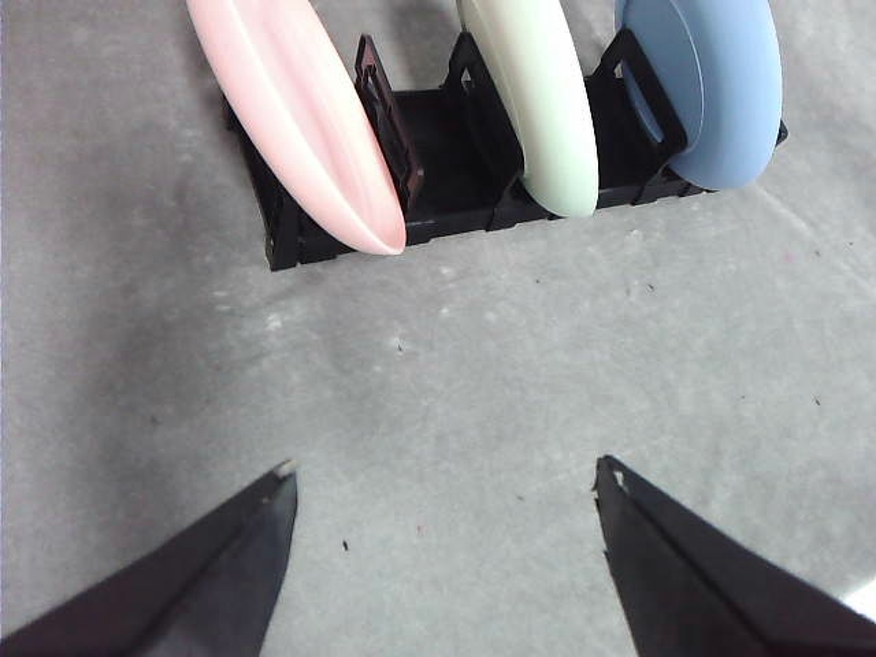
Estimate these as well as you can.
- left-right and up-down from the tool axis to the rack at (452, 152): 0.2 centimetres right, then 3.3 centimetres up
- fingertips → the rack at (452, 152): 37.2 centimetres
